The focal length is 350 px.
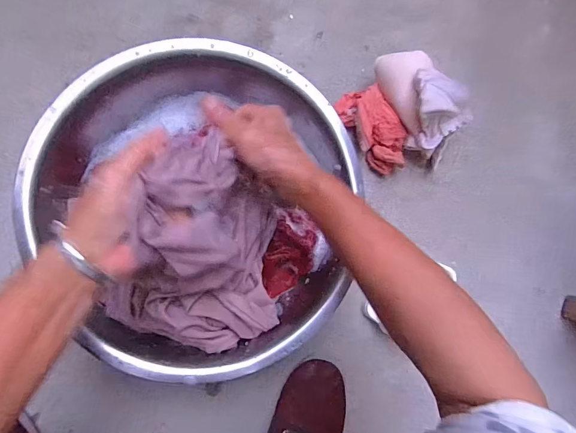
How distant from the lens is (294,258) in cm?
44.6

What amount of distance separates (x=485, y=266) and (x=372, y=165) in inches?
9.16

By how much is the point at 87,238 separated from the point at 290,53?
0.404m

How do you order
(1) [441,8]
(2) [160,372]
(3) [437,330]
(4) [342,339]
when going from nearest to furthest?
1. (3) [437,330]
2. (2) [160,372]
3. (4) [342,339]
4. (1) [441,8]

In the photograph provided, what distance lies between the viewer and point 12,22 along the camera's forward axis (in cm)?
46.4

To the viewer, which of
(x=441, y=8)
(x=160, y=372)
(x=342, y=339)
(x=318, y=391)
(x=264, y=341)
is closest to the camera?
(x=160, y=372)

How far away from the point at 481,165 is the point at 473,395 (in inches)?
15.43

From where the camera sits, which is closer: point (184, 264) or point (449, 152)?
point (184, 264)

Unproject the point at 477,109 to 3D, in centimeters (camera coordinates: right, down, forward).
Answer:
(30.4, -17.1, 55.4)

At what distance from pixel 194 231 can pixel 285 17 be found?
39.4 cm

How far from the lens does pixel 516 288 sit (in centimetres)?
53.1

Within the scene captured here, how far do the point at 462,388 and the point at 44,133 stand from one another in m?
0.441

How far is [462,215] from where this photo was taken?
1.739 ft

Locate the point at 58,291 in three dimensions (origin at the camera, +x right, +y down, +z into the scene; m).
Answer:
(-0.157, 0.051, 0.237)

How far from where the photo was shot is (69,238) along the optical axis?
9.30 inches

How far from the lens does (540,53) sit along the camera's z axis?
0.575 m

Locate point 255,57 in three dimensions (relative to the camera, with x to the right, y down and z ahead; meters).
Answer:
(-0.036, -0.179, 0.391)

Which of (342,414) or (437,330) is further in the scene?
(342,414)

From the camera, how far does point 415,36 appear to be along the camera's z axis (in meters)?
0.554

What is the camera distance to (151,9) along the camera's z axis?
496 millimetres

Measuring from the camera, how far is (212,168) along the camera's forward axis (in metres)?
0.299

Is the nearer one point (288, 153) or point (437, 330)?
point (437, 330)

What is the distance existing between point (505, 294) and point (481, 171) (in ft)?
0.628
